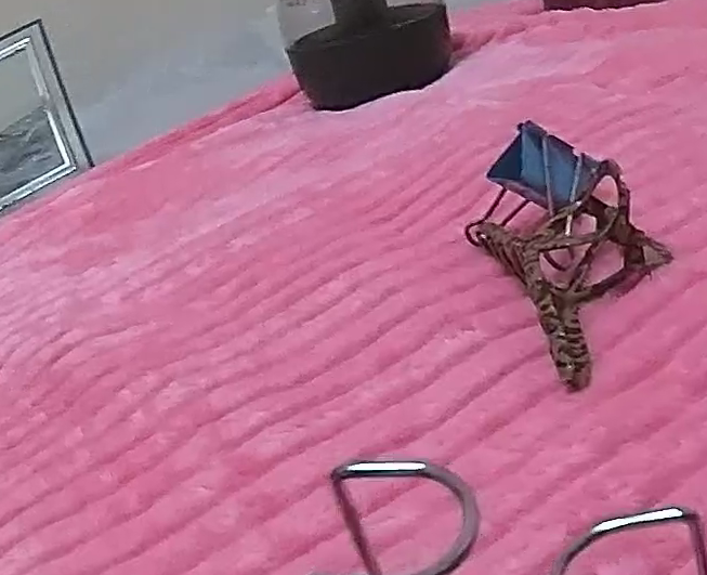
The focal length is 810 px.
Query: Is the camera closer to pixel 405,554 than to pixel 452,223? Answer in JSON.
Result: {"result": true}
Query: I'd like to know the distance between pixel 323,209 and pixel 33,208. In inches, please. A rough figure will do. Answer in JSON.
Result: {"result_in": 13}
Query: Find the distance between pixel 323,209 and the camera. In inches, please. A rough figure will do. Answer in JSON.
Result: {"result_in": 15}
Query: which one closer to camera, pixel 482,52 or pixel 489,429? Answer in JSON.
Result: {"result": "pixel 489,429"}
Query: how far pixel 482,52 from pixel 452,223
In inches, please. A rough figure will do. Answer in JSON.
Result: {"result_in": 13}
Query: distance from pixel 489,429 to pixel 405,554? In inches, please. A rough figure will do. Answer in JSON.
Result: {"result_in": 2}
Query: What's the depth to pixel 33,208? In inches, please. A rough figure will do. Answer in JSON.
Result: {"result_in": 24}
